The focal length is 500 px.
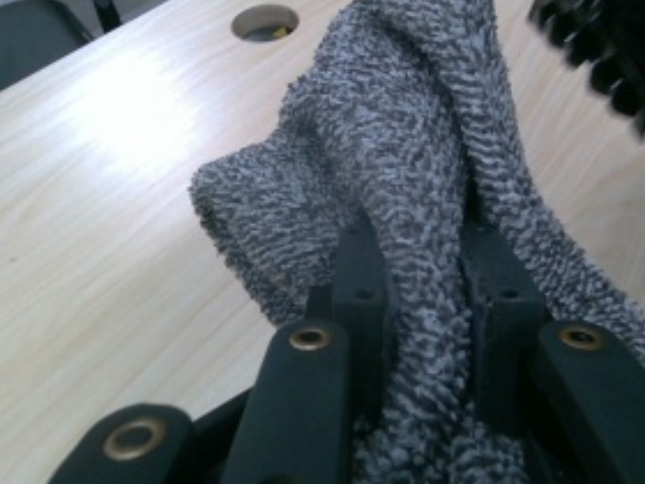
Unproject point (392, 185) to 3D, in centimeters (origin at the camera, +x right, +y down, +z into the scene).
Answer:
(1.2, -1.0, 8.5)

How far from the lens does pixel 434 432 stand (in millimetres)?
75

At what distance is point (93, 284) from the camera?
0.25 metres

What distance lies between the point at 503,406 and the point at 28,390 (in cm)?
21.4

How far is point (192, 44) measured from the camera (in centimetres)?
35.5

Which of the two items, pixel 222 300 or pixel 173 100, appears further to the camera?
pixel 173 100

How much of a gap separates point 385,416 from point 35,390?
0.652ft

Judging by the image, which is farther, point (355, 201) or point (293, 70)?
point (293, 70)

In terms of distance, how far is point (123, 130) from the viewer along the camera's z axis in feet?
1.02

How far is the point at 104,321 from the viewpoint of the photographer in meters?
0.24

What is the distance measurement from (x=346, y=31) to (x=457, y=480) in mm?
84

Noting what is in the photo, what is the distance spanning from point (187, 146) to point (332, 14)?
0.508 ft

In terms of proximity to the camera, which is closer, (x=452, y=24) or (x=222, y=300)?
(x=452, y=24)

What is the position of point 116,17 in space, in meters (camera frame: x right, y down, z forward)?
(-0.272, -0.299, 0.680)

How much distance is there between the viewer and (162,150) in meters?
0.30

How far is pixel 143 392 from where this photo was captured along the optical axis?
0.712ft

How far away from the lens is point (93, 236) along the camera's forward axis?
267 millimetres
